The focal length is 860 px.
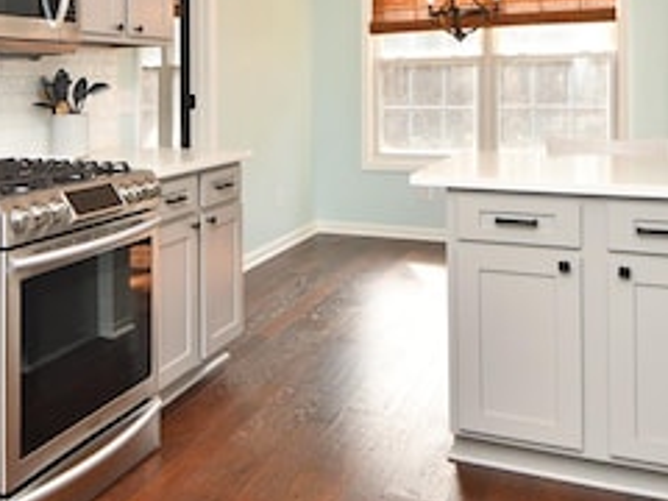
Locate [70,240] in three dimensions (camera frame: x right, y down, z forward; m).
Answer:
(-0.74, -0.02, 2.37)

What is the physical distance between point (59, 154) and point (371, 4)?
3.79 meters

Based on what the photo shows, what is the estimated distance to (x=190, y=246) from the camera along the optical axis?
3.37 metres

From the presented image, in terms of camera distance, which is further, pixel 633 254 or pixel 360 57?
pixel 360 57

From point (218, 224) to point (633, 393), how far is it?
1.62 metres

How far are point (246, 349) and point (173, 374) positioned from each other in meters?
0.82

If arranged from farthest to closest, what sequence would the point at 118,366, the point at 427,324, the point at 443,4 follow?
the point at 443,4
the point at 427,324
the point at 118,366

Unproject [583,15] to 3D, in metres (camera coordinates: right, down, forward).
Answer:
(1.69, -1.66, 6.31)

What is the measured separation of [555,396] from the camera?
2.89 m

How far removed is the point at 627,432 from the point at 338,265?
3134mm

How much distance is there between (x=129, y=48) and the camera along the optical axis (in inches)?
157

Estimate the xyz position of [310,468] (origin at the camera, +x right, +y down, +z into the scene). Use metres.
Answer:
(-0.10, 0.68, 2.90)

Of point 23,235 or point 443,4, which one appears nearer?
point 23,235

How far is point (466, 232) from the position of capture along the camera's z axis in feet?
9.47

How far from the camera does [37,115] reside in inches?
134

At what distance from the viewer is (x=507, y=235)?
2858 mm

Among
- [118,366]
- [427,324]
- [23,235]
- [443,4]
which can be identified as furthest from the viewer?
[443,4]

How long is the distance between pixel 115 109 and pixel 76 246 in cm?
173

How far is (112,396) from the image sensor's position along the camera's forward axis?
8.71 feet

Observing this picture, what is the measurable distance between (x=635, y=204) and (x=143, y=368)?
158 cm

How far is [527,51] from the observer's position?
21.5 feet

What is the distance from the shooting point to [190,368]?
3414 millimetres

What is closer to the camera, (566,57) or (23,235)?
(23,235)
